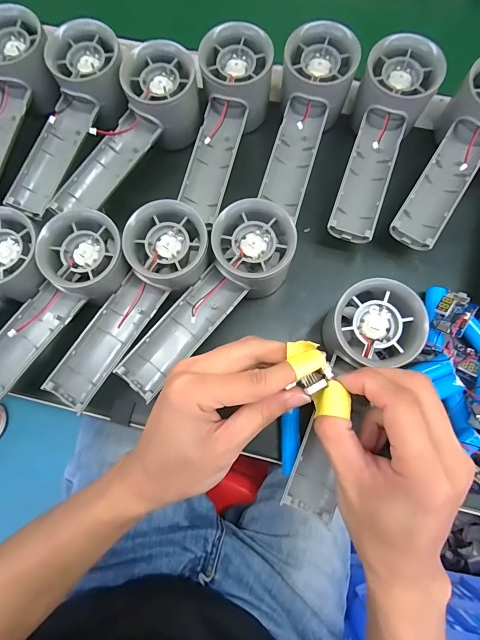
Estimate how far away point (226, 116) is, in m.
0.266
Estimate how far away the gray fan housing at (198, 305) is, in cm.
25.5
